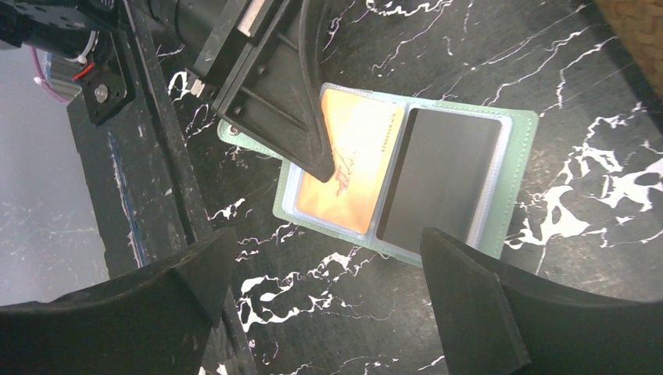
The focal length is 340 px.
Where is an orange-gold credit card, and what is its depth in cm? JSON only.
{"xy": [362, 119], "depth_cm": 22.4}
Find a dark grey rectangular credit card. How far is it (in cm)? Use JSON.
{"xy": [445, 154], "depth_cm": 20.6}
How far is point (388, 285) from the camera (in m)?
0.23
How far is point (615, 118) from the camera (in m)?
0.17
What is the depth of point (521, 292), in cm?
7.4
